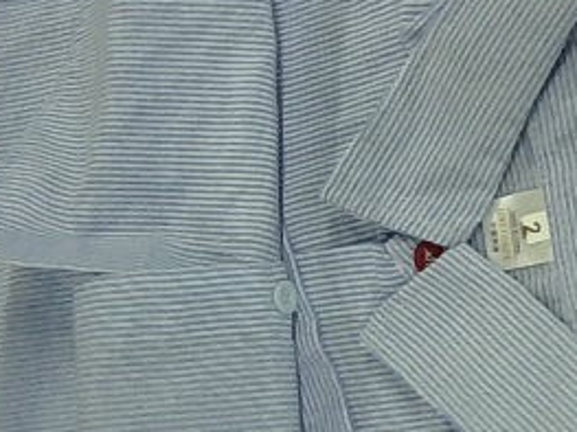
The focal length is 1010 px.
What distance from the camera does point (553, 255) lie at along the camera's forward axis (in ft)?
1.090

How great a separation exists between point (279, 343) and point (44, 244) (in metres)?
0.107

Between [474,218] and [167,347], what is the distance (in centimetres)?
12.5

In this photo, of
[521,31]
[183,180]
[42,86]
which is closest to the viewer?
[521,31]

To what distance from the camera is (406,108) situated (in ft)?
1.175

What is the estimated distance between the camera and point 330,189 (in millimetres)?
368

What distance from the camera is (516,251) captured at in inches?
13.39

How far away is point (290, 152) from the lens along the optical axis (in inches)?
15.35

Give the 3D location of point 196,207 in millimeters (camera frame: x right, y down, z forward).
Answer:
(-35, -3, 399)

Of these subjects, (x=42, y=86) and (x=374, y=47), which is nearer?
(x=374, y=47)

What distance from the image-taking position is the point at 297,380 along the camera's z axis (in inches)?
14.93

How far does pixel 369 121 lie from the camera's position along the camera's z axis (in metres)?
0.364

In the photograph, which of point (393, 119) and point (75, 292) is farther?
point (75, 292)

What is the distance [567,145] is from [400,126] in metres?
0.060

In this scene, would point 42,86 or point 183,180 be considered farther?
point 42,86

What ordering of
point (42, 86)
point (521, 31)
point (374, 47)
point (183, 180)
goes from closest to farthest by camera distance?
point (521, 31), point (374, 47), point (183, 180), point (42, 86)

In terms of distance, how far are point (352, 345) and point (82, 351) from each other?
0.100 metres

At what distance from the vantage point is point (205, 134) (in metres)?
0.405

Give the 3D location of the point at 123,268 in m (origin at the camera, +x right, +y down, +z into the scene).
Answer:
(-0.061, 0.020, 0.393)

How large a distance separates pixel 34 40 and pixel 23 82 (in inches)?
0.73

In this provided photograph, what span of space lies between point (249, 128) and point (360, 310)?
0.276 ft

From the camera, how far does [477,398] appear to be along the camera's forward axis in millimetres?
334

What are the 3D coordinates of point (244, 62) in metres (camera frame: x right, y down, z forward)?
(-0.017, -0.059, 0.400)
